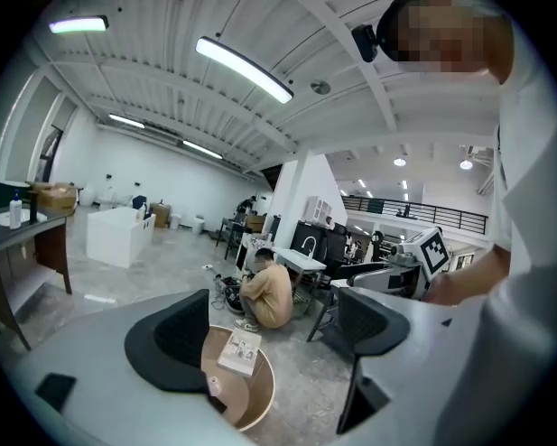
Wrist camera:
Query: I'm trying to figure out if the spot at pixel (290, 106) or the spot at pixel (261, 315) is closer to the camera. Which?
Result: the spot at pixel (261, 315)
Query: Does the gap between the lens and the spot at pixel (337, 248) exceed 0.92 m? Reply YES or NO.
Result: YES
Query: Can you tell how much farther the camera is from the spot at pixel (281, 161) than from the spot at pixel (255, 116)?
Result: 1.14 m
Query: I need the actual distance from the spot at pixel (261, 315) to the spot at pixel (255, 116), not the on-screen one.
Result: 3.03 m
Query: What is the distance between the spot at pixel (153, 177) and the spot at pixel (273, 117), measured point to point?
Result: 4.45 m
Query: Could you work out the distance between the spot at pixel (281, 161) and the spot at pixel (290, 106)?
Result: 1.53 m
